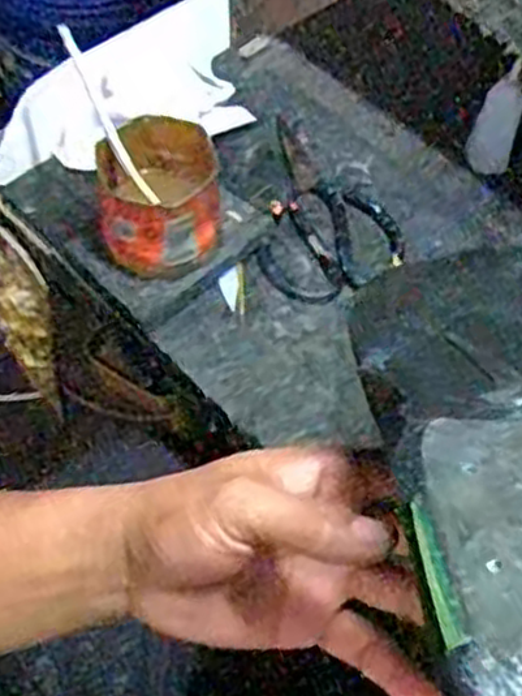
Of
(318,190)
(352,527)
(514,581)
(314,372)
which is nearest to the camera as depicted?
(514,581)

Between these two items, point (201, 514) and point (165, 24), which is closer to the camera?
point (201, 514)

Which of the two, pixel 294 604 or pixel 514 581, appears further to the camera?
pixel 294 604

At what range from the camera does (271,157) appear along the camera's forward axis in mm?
715

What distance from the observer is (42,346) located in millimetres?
778

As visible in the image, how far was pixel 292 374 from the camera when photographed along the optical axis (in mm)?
617

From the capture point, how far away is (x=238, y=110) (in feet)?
2.40

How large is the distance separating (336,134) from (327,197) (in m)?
0.07

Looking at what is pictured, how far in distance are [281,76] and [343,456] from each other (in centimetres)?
47.8

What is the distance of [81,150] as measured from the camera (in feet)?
2.31

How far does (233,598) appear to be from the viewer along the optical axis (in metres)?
0.38

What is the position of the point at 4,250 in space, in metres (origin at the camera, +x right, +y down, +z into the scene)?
(-0.203, -0.077, 0.736)

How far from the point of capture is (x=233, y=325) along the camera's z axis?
63.2 centimetres

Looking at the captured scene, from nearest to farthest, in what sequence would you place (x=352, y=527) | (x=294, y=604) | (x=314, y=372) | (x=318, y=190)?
(x=352, y=527)
(x=294, y=604)
(x=314, y=372)
(x=318, y=190)

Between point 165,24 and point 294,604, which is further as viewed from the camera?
point 165,24

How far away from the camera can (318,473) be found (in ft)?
1.24

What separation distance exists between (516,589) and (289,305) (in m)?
0.43

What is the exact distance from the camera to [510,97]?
663 millimetres

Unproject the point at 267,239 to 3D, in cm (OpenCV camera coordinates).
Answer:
(0.5, -8.0, 66.8)

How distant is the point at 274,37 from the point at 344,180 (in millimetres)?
162

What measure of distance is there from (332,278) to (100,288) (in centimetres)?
16.7

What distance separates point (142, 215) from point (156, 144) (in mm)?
76

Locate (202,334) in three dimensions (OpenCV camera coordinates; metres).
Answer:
(-0.040, -0.010, 0.630)
